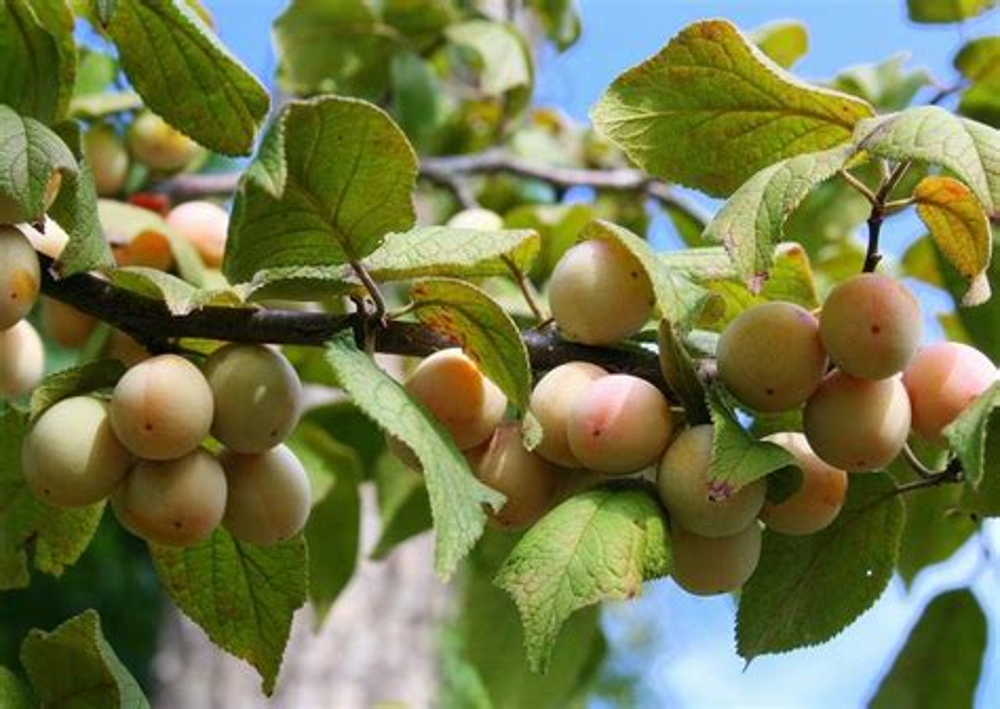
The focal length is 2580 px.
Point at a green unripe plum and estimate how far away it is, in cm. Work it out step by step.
Pixel: (174, 499)
Opposite edges: (114, 511), (224, 486)
Size in pixels = √((224 - 114)² + (511 - 486)²) = 113 px
Physical size ≈ 2.4 cm
Depth = focal length · physical size / size in pixels = 2580 · 2.4 / 113 = 54.8 cm
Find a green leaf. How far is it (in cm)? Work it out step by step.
Pixel: (720, 110)
Opposite edges: (595, 108), (870, 115)
Size in pixels = √((870 - 595)² + (115 - 108)²) = 275 px
Physical size ≈ 6.2 cm
Depth = focal length · physical size / size in pixels = 2580 · 6.2 / 275 = 58.2 cm
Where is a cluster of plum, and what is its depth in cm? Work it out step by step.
Pixel: (174, 452)
Opposite edges: (24, 456), (285, 446)
Size in pixels = √((285 - 24)² + (456 - 446)²) = 261 px
Physical size ≈ 5.6 cm
Depth = focal length · physical size / size in pixels = 2580 · 5.6 / 261 = 55.4 cm
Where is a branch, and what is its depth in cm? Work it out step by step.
Pixel: (309, 328)
Opposite edges: (43, 290), (659, 366)
Size in pixels = √((659 - 43)² + (366 - 290)²) = 621 px
Physical size ≈ 13.8 cm
Depth = focal length · physical size / size in pixels = 2580 · 13.8 / 621 = 57.3 cm
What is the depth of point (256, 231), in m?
0.55
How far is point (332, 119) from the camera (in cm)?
52.6
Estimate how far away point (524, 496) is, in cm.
57.1
